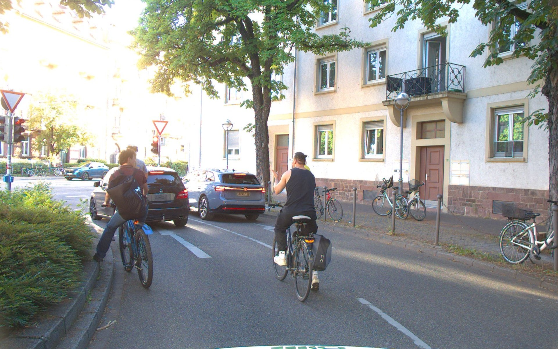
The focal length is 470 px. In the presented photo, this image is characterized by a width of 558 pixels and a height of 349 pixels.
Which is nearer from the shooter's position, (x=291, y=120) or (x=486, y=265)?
(x=486, y=265)

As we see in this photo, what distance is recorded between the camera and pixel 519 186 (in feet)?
46.4

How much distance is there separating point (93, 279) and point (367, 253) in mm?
5248

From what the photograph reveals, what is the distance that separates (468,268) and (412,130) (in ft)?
35.0

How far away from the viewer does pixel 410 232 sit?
1167cm

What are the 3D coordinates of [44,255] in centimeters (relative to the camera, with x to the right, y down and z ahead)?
(-232, 78, 456)

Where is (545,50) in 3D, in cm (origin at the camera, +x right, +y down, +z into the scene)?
(452, -199, 809)

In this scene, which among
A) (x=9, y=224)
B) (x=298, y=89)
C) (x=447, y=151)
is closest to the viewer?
(x=9, y=224)

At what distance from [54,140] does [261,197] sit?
40.2 m

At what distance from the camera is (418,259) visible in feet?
28.4

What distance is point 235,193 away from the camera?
13.9m

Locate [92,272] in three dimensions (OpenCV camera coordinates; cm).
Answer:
(-240, 120, 589)

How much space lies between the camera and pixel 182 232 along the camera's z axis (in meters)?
11.3

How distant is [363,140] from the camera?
2035 cm

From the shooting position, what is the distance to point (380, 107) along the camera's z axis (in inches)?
768

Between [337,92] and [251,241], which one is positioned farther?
[337,92]

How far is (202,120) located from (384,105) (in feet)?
44.3

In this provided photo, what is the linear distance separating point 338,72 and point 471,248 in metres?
13.4

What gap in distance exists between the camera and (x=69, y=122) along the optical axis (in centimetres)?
4793

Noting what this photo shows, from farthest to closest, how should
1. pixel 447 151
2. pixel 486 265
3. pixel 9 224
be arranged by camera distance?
pixel 447 151 > pixel 486 265 > pixel 9 224

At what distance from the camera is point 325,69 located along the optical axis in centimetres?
2283

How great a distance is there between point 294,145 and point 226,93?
617cm

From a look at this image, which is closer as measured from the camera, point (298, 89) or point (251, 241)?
point (251, 241)
